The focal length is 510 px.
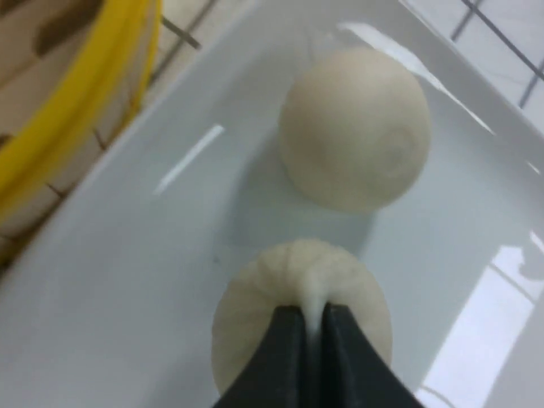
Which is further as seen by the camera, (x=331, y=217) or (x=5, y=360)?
(x=331, y=217)

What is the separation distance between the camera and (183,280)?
0.167 meters

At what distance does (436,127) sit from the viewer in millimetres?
200

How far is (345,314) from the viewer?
10.9cm

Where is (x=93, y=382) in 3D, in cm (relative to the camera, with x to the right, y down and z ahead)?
(-5.3, 5.4, 15.6)

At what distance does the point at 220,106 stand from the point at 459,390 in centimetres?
13.8

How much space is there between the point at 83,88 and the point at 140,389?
95 millimetres

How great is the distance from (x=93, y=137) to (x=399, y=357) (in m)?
0.130

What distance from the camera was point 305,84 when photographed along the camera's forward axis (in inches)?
6.26

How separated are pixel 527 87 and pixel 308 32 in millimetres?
102

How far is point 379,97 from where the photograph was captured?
0.149 m

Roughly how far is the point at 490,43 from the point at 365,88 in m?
0.100

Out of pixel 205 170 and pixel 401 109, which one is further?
pixel 205 170

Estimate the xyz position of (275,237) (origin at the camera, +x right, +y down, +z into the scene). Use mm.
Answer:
(1, 12, 177)

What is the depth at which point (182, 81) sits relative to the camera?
171 millimetres

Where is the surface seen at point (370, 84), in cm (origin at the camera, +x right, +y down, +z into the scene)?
(2.9, -3.5, 15.1)

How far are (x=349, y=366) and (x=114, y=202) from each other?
99 mm

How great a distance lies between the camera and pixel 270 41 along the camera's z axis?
187 millimetres

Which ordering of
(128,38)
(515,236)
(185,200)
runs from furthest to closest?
(515,236), (185,200), (128,38)

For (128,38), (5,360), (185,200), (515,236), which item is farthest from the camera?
(515,236)

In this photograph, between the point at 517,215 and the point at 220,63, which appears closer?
the point at 220,63

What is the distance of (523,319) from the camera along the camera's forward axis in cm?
20.3

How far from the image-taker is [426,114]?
157mm
